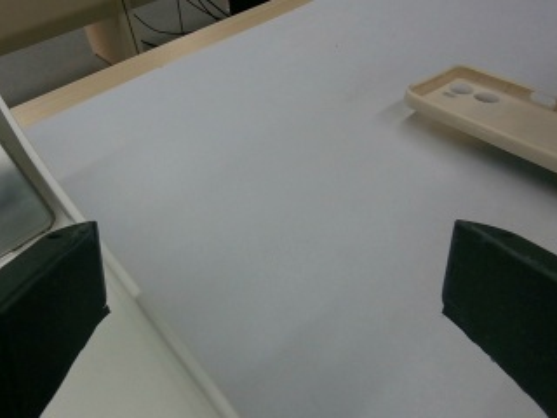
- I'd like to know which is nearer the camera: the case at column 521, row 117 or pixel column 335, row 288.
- Pixel column 335, row 288
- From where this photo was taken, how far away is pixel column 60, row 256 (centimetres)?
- 7.1 centimetres
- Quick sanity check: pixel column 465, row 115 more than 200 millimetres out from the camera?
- Yes
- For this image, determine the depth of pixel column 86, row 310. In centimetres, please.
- 8.0 centimetres
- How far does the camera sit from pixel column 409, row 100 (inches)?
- 12.6 inches
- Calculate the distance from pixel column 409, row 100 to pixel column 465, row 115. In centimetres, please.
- 4.4 centimetres
